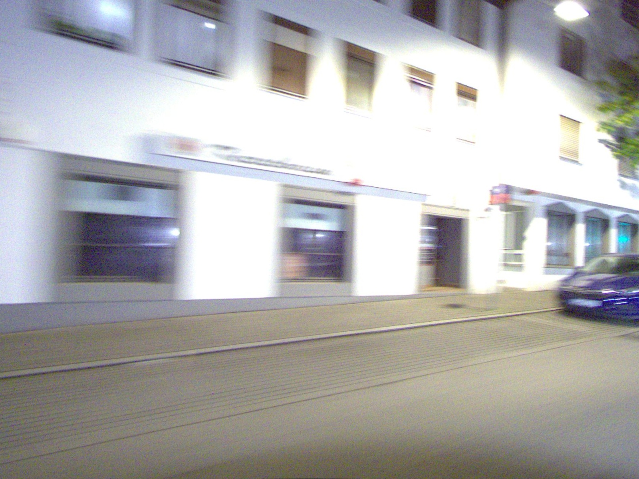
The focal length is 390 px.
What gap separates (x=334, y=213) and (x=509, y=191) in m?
6.63

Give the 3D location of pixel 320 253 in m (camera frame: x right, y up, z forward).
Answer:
(0.01, -0.32, 9.27)

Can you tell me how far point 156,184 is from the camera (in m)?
7.34

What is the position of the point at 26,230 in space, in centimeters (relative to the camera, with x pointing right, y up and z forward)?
(-466, 14, 619)

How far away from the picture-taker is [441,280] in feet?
39.4

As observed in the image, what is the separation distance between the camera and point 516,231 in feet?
45.8

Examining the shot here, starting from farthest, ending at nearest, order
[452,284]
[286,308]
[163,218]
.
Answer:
[452,284], [286,308], [163,218]

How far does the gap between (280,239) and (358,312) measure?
222 cm

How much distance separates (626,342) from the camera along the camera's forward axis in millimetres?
6424

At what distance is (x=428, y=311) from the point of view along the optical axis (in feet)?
27.5

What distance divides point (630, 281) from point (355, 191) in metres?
6.12

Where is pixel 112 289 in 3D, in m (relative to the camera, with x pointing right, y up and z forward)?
(-3.61, -0.84, 6.79)

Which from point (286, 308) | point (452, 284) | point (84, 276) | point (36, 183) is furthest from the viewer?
point (452, 284)

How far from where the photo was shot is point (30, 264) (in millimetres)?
6196

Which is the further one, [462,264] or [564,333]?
[462,264]

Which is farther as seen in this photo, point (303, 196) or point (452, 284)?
point (452, 284)

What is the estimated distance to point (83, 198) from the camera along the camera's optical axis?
6.79m

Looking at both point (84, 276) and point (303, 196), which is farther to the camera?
point (303, 196)

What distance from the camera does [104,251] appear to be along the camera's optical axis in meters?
7.00

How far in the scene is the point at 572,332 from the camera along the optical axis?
284 inches

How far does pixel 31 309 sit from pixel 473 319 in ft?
26.2

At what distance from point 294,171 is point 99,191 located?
3.77 m

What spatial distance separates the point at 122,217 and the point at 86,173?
0.91 m
